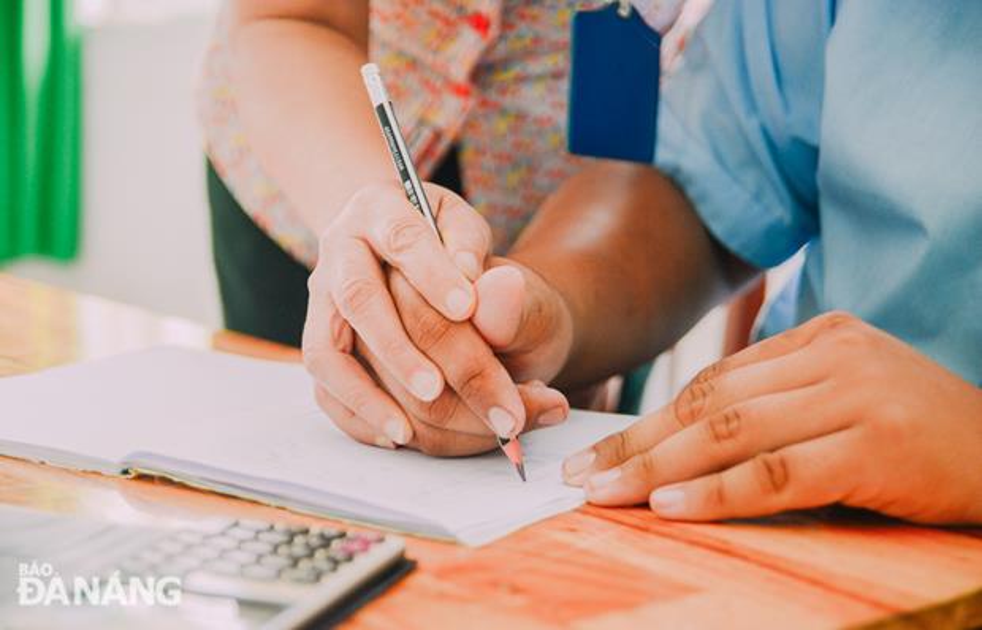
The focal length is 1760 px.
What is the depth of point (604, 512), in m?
0.573
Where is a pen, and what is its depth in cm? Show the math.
Position in the image: (415, 197)
Endpoints: (368, 64), (523, 478)
Apparent span = sqrt((523 - 368)^2 + (478 - 64)^2) = 442 px
True span ≈ 16.0 cm
Distance = focal length * true span / apparent span = 1760 * 16.0 / 442 = 63.7 cm
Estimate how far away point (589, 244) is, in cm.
77.5
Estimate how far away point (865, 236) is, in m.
0.714
